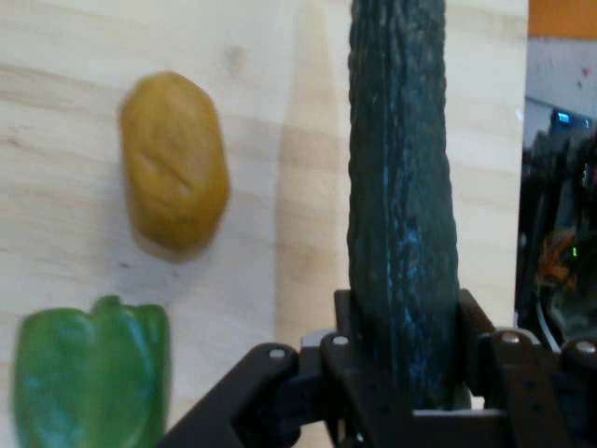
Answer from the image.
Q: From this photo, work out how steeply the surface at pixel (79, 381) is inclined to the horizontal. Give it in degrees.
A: 3
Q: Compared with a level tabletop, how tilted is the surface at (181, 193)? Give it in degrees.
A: 17
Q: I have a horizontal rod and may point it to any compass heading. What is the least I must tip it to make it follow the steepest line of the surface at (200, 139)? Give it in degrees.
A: 20
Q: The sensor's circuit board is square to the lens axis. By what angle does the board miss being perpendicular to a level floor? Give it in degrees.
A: 72
